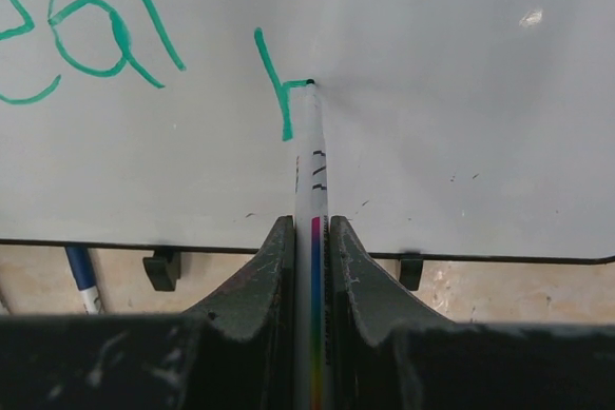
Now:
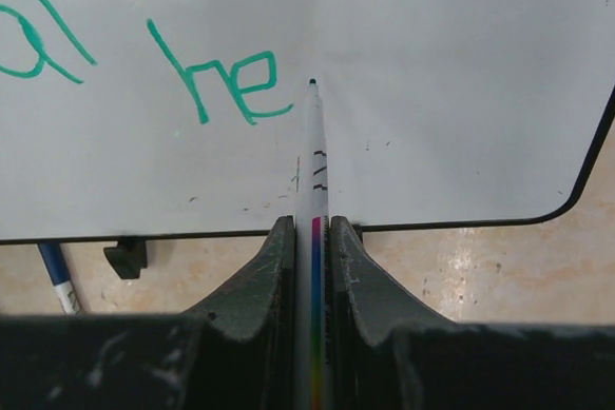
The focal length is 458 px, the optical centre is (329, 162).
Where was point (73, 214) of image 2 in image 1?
[114, 219]
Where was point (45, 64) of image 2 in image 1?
[127, 65]
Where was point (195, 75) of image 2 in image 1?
[292, 90]
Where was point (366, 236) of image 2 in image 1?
[417, 260]
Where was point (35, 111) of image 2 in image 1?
[101, 112]
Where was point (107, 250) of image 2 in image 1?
[146, 260]
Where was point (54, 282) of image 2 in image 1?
[79, 287]
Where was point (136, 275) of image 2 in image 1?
[172, 286]
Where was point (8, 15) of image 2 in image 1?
[100, 9]
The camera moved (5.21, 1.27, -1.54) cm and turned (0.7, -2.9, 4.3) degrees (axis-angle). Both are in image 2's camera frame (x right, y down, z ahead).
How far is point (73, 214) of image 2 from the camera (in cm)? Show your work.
In image 1: (114, 219)
Lens distortion: small
Corrected for the turn = (114, 219) rotated by (-0.7, 2.9, -4.3) degrees = (146, 238)
Disparity in x = 146 - 73 = 73 px
Pixels from centre = 146 - 329 = -183 px
Depth = (focal length × move right - pixels from centre × move ahead) / disparity = (458 × 5.21 - (-183) × (-1.54)) / 73 = (2386.18 - 281.82) / 73 = 2104.36 / 73 = 28.8 cm
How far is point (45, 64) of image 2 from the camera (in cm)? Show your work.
In image 1: (127, 65)
Lens distortion: small
Corrected for the turn = (127, 65) rotated by (-0.7, 2.9, -4.3) degrees = (148, 87)
Disparity in x = 148 - 45 = 103 px
Pixels from centre = 148 - 329 = -181 px
Depth = (focal length × move right - pixels from centre × move ahead) / disparity = (458 × 5.21 - (-181) × (-1.54)) / 103 = (2386.18 - 278.74) / 103 = 2107.44 / 103 = 20.5 cm
